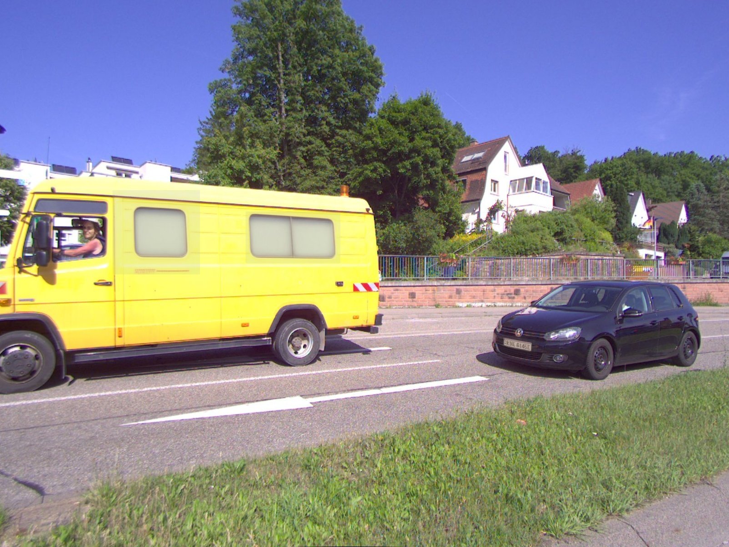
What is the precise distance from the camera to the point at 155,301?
20.2 feet

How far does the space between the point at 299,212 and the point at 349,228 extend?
37.9 inches

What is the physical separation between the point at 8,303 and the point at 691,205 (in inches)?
3523

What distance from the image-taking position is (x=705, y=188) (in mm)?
73223

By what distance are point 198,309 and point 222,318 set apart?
0.38 m

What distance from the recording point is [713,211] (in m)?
71.6

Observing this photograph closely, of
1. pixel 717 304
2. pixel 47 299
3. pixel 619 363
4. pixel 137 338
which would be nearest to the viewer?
pixel 47 299

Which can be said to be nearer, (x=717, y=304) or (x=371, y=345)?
(x=371, y=345)

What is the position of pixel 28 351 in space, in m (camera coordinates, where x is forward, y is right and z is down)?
(6.51, -4.98, 1.11)

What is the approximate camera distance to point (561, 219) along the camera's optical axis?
3067 centimetres

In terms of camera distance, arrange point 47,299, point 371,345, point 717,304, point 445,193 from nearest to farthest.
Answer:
point 47,299 < point 371,345 < point 717,304 < point 445,193

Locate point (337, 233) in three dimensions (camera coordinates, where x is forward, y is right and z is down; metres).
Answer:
(7.75, -0.47, -0.66)

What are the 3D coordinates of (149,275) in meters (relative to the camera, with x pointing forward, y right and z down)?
(6.09, -2.96, 0.03)

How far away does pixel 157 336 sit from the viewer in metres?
6.16

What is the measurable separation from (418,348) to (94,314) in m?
5.67

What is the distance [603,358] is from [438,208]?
27.1m

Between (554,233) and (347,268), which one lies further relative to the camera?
(554,233)

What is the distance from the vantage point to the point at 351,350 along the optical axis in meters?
8.52

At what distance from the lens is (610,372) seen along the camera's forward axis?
6.94m

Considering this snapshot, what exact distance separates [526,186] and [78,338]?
42.4m

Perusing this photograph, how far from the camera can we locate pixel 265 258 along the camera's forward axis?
22.9 feet

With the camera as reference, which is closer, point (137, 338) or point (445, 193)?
point (137, 338)

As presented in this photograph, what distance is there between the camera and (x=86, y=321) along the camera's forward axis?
18.7 ft
